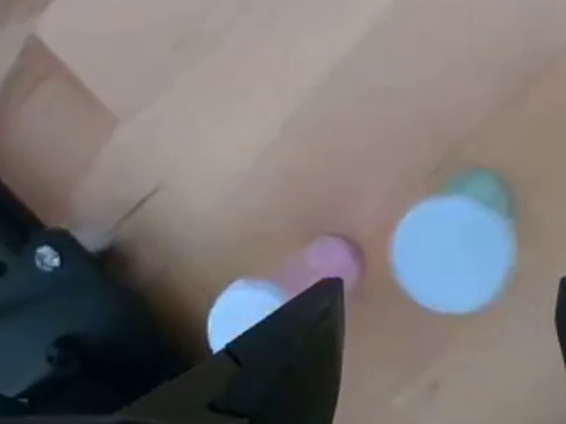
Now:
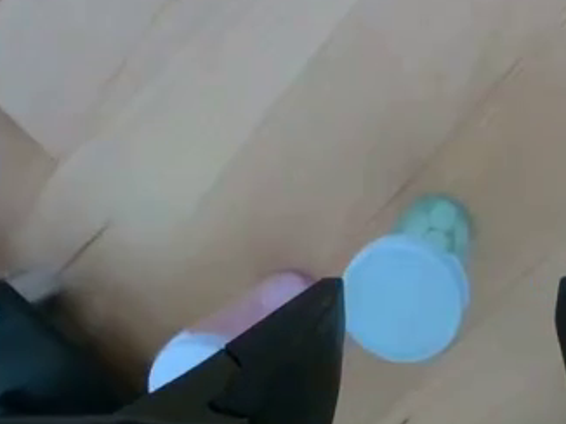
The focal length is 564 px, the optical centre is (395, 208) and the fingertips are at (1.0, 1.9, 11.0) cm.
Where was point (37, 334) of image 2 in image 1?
[95, 281]
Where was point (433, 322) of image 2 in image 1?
[480, 274]
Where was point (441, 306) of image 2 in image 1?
[489, 260]
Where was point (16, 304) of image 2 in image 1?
[76, 253]
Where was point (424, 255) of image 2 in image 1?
[475, 211]
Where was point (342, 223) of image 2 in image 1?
[386, 190]
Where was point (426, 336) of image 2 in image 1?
[471, 288]
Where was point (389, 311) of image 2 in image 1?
[439, 262]
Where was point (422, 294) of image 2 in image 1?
[471, 249]
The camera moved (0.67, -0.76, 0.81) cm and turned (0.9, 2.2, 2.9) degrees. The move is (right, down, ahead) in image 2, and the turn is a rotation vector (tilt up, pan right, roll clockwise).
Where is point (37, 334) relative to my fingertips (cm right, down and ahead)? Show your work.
Same point in image 1: (95, 281)
Lens distortion: small
Corrected for the turn = (95, 281) rotated by (-0.9, -2.2, -2.9) degrees = (70, 308)
Shift in x = 70 - 37 = 33 px
Pixels from centre = 70 - 395 = -325 px
Depth = (focal length * move right - pixels from centre * move ahead) / shift = (564 * 0.67 - (-325) * 0.81) / 33 = (377.88 - (-263.25)) / 33 = 641.13 / 33 = 19.4 cm
Right of the camera ~ -12.5 cm
Down from the camera ~ 4.4 cm
Offset = (right, down, depth) - fingertips = (-12.5, 4.4, 19.4) - (1.0, 1.9, 11.0) = (-13.5, 2.5, 8.4) cm
Would the fingertips close on that exact spot? no
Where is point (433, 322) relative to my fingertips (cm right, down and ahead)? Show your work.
Same point in image 1: (480, 274)
Lens distortion: small
Corrected for the turn = (480, 274) rotated by (-0.9, -2.2, -2.9) degrees = (462, 279)
Shift in y = 279 - 322 = -43 px
Pixels from centre = 279 - 208 = 71 px
Depth = (focal length * move down - pixels from centre * move ahead) / shift = (564 * (-0.76) - 71 * 0.81) / (-43) = (-428.64 - 57.51) / (-43) = -486.15 / (-43) = 11.3 cm
Right of the camera = (x - centre x) * depth / focal length = (433 - 395) * 11.3 / 564 = 0.8 cm
Down from the camera = (y - centre y) * depth / focal length = (322 - 208) * 11.3 / 564 = 2.3 cm
Offset = (right, down, depth) - fingertips = (0.8, 2.3, 11.3) - (1.0, 1.9, 11.0) = (-0.2, 0.4, 0.3) cm
Would the fingertips close on that exact spot? yes
